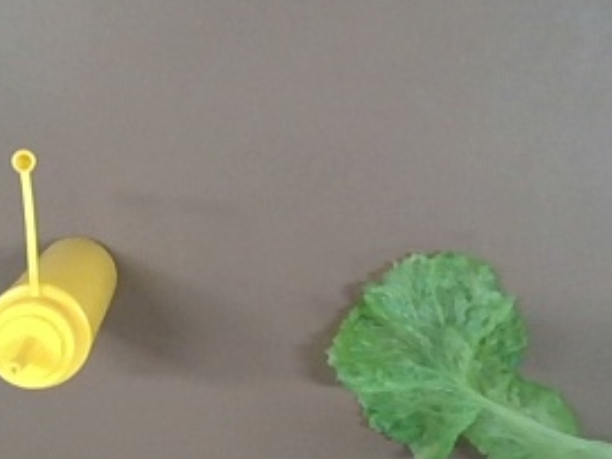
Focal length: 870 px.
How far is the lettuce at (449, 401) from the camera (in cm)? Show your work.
Actual size: about 9.5 cm
Edge pixels: (394, 440), (525, 348)
Size in pixels = sqrt((525 - 394)^2 + (440 - 348)^2) = 160 px
Distance from the camera = focal length * actual size / size in pixels = 870 * 9.5 / 160 = 51.7 cm
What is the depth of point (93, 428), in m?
0.530
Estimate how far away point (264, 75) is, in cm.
50.2
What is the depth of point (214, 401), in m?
0.528
